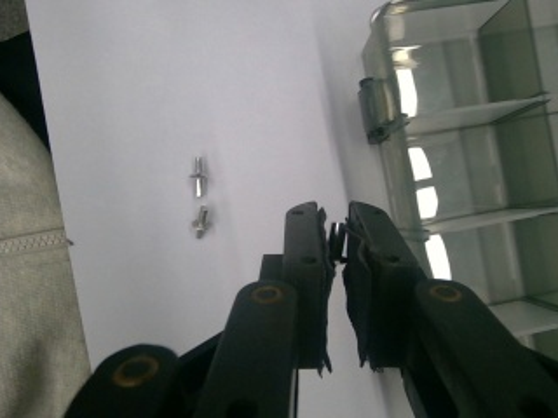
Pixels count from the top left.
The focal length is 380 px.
**Question:** Depth of pixel column 316, row 241 from the viewer?
**Answer:** about 3.4in

**Question:** What's the straight distance from pixel column 67, row 178 over to pixel column 61, row 274?
**Answer:** about 2.8in

**Question:** What is the range offset of pixel column 61, row 274 behind pixel column 281, row 232?
**Answer:** about 1.5in

